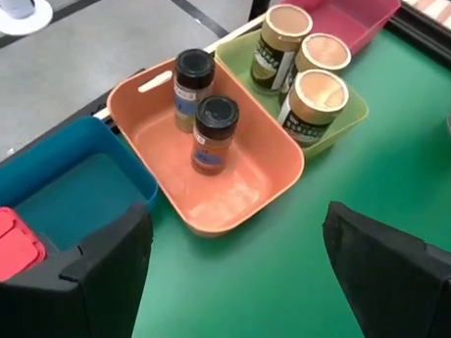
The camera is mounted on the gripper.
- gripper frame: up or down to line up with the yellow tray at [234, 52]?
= up
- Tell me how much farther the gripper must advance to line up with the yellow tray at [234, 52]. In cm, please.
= 37.3
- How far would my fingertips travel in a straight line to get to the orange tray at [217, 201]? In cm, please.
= 27.8
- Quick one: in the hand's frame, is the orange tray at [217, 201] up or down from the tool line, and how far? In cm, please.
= down 11.8
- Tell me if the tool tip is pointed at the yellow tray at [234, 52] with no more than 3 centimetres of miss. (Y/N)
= N
